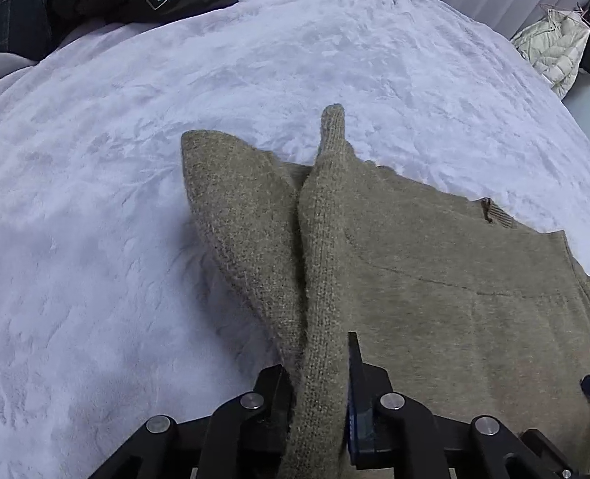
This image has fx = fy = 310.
What depth does the camera see the surface at [505, 211] at? Reply in plain English.
Answer:
From the lens, the surface at [505, 211] is about 10.9 inches away.
What's the distance from my viewpoint to the surface at [124, 282]? Reply in plain English.
Answer:
The z-distance from the camera to the surface at [124, 282] is 6.4 inches.
Depth check: is the surface at [573, 188] in front of the surface at [215, 161] from the camera's point of view? True or false?
Answer:
false
Depth ordering question: the surface at [66, 207] in front of the surface at [312, 64] relative to the camera? True or false?
Answer:
true
Estimate depth: the surface at [284, 444]. Reply in plain English.
Answer:
The surface at [284, 444] sits 2.6 inches from the camera.
Not the pixel distance, the real one: how far is the surface at [124, 282] from the surface at [66, 207]? Reply in plain English.
Answer:
The surface at [66, 207] lies at a distance from the surface at [124, 282] of about 3.2 inches.
What is the Euclidean distance between the surface at [312, 64] and the surface at [505, 211]? Reply in plain English.
Answer:
From the surface at [312, 64] to the surface at [505, 211] it is 10.7 inches.
Taking depth into account, what's the distance between the surface at [284, 444] and the surface at [215, 161]? Reply in plain English.
Answer:
The surface at [284, 444] and the surface at [215, 161] sit about 5.1 inches from each other.
